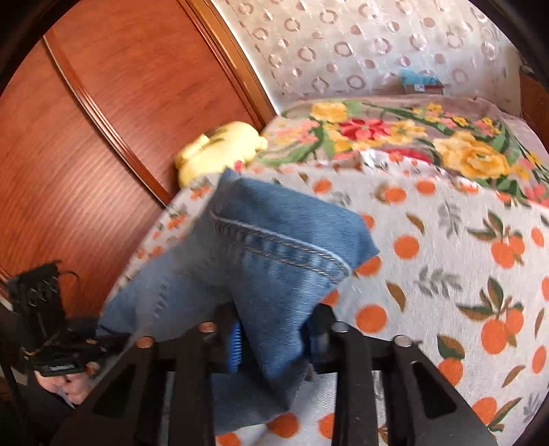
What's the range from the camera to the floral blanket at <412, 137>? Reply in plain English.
57.9 cm.

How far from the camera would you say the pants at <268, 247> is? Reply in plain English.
Its depth is about 9.4 cm.

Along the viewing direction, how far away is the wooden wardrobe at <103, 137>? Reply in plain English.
Maybe 51.9 cm.

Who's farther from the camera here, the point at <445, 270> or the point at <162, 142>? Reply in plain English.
The point at <162, 142> is further.

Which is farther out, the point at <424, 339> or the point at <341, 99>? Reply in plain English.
The point at <341, 99>, I'd say.

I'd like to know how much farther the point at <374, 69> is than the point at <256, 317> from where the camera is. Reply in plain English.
Roughly 103.7 cm.

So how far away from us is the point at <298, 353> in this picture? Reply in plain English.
I'd estimate 8.5 cm.

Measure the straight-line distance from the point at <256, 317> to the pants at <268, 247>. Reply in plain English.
It's about 3.1 cm.

